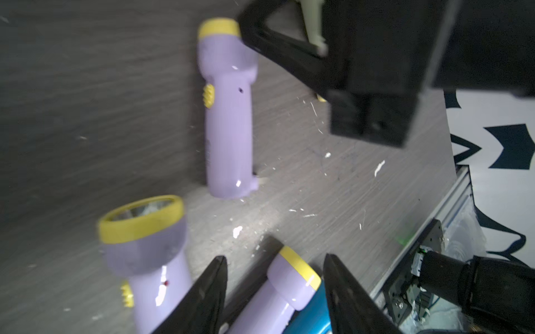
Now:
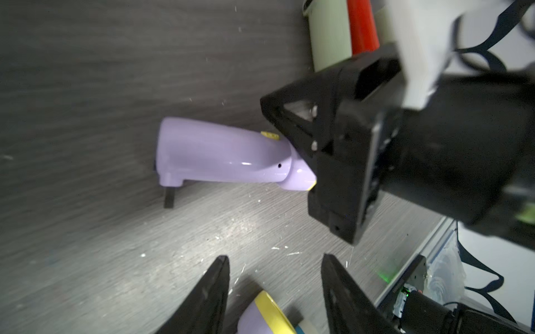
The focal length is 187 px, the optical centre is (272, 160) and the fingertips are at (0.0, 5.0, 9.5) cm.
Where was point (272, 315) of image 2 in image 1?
[298, 262]
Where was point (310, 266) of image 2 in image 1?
[326, 228]
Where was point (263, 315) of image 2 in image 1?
[290, 262]
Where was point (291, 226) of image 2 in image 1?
[305, 191]
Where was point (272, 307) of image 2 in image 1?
[297, 257]
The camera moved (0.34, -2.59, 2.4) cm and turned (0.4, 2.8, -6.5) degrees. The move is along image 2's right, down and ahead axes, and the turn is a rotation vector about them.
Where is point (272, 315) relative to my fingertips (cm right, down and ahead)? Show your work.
Match in image 1: (298, 262)
Lens distortion: small
With the camera's turn undone = (298, 262) rotated by (-0.4, -2.8, 6.5) degrees = (277, 265)
Parallax in y = 265 - 315 = -50 px
Pixels from centre = 265 - 160 = 105 px
Depth = (focal length * move down - pixels from centre * move ahead) / parallax = (187 * (-2.59) - 105 * 2.4) / (-50) = (-484.33 - 252) / (-50) = -736.33 / (-50) = 14.7 cm
Right of the camera ~ 0.0 cm
Down from the camera ~ 11.4 cm
Offset = (right, down, depth) - fingertips = (0.0, 11.4, 14.7) - (0.0, 5.0, 9.5) = (0.0, 6.4, 5.2) cm
Would closing now pinch that exact spot? no
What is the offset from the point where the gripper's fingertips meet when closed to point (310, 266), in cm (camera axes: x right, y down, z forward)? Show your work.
Match in image 1: (326, 228)
Lens distortion: small
With the camera's turn undone = (326, 228) rotated by (-0.4, -2.8, 6.5) degrees = (308, 234)
Parallax in y = 234 - 266 = -32 px
Pixels from centre = 234 - 160 = 74 px
Depth = (focal length * move down - pixels from centre * move ahead) / parallax = (187 * (-2.59) - 74 * 2.4) / (-32) = (-484.33 - 177.6) / (-32) = -661.93 / (-32) = 20.7 cm
Right of the camera ~ 4.2 cm
Down from the camera ~ 11.0 cm
Offset = (right, down, depth) - fingertips = (4.2, 11.0, 20.7) - (0.0, 5.0, 9.5) = (4.2, 6.0, 11.2) cm
Would closing now pinch that exact spot? no
